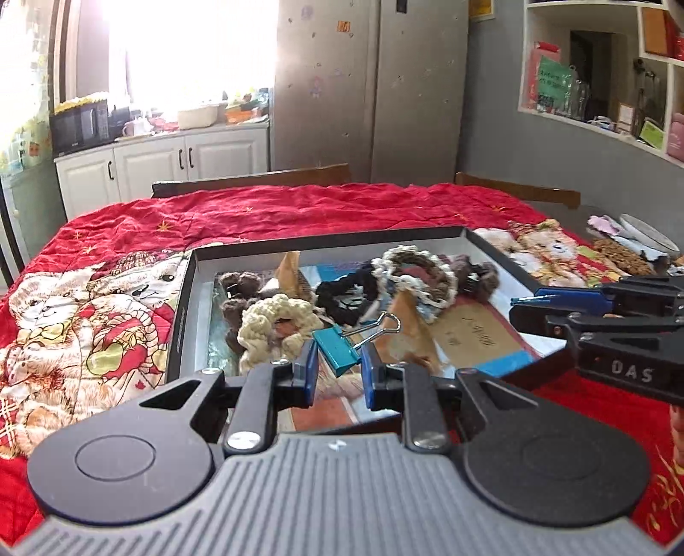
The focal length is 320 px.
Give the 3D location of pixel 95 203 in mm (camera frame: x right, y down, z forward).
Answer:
(-1460, -406, 1462)

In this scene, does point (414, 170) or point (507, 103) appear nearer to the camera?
point (507, 103)

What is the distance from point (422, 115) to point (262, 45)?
3.886 feet

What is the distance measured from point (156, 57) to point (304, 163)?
1429mm

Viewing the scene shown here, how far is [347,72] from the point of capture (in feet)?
3.842

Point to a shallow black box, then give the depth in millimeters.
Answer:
[325,238], 332 millimeters

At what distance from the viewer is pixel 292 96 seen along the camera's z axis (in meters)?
1.184

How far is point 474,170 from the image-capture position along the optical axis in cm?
144.9

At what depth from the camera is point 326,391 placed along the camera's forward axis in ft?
0.664

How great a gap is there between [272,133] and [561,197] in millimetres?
1141

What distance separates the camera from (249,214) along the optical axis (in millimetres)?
450

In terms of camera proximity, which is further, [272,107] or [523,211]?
[272,107]

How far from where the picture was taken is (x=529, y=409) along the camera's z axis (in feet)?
0.211

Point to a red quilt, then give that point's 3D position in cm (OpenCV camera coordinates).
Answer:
[299, 205], at (-6.3, -10.6, 50.3)

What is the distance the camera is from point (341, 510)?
41 mm

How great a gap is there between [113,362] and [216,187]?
52.2cm

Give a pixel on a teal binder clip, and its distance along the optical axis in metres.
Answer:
(336, 353), 0.154 metres

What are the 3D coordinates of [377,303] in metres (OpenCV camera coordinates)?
(0.031, 0.026, 0.256)

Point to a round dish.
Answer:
(650,232)

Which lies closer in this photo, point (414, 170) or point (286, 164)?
point (286, 164)

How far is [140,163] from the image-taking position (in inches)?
56.84
